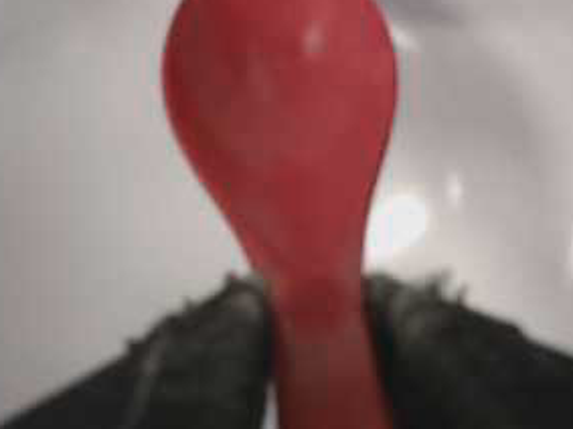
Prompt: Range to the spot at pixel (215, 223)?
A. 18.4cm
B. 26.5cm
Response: B.

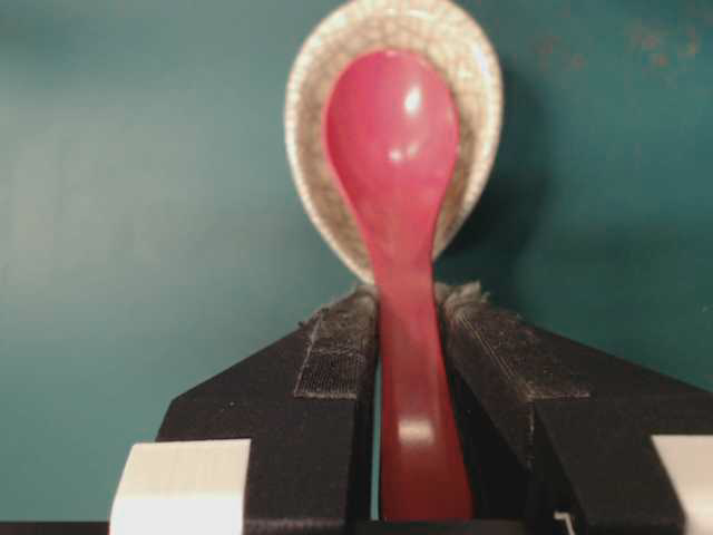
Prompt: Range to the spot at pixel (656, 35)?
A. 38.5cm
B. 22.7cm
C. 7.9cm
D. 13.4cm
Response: B.

